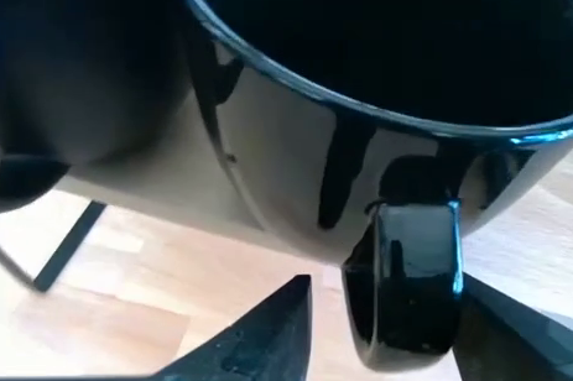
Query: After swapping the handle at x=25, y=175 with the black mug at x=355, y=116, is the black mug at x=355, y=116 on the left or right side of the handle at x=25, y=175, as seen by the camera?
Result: Left.
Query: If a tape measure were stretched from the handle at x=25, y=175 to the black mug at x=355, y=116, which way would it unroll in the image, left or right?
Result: Right.
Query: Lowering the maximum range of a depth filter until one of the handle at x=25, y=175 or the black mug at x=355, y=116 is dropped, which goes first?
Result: The handle.
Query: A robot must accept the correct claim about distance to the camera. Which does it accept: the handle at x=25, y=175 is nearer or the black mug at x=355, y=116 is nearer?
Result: The black mug is nearer.
